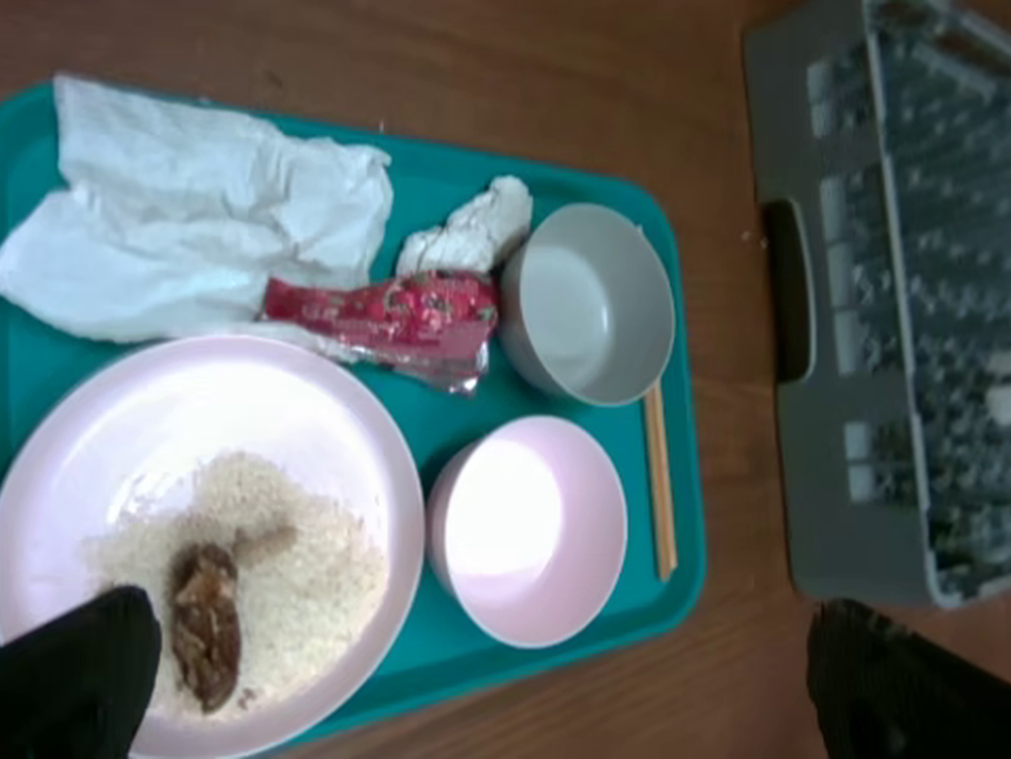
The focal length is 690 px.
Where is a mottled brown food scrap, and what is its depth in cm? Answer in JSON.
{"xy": [205, 625], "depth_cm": 29.2}
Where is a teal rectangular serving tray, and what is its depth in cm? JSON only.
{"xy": [28, 361], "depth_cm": 28.7}
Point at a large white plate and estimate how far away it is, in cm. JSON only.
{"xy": [205, 397], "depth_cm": 31.5}
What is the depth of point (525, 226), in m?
0.42
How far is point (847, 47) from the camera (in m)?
0.52
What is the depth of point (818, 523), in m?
0.53
